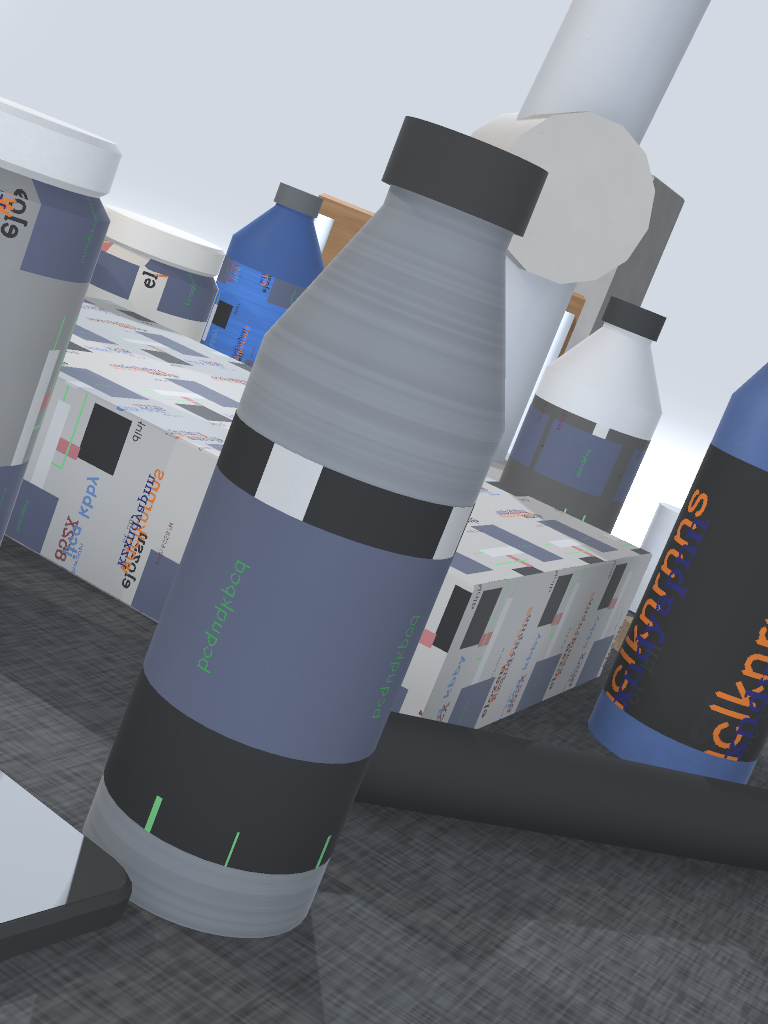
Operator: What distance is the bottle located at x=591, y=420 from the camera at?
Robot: That's 27.1 in.
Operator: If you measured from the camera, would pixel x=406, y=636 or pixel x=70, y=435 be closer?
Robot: Closer: pixel x=406, y=636
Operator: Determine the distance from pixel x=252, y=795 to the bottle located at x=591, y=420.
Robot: Around 17.6 in.
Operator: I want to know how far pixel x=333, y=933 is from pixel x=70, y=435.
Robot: Approximately 8.5 in.
